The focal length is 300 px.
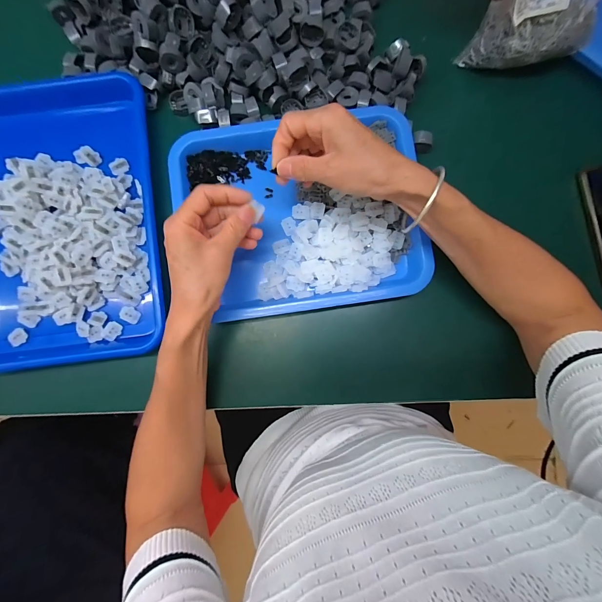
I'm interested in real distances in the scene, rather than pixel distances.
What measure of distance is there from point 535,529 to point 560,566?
21mm

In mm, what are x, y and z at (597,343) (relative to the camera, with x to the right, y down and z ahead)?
(245, 35, 246)

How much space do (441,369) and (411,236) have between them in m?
0.256

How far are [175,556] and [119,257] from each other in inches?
11.64

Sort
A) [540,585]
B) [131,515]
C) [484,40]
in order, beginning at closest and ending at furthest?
[540,585]
[131,515]
[484,40]

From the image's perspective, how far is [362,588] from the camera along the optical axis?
0.204 meters

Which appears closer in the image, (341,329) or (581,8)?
(581,8)

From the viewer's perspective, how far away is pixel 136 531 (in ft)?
0.924

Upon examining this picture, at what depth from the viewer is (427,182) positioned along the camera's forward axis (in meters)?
0.246

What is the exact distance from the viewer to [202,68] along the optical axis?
1.172ft

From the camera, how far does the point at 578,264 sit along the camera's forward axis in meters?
0.381

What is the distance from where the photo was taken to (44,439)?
0.501m

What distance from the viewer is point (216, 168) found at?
14.04 inches

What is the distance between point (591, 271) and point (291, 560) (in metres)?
0.451

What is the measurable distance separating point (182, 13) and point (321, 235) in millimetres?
297

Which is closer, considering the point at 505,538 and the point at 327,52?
the point at 505,538

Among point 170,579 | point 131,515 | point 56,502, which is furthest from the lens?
point 56,502

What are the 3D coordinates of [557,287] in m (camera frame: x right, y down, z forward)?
(0.235, -0.013, 0.273)

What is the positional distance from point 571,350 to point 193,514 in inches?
15.22

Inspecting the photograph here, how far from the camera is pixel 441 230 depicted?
279 millimetres

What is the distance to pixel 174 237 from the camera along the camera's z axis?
25.2 centimetres

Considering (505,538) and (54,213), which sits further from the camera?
(54,213)

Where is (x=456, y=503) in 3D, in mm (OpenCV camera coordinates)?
(117, 152, 224)
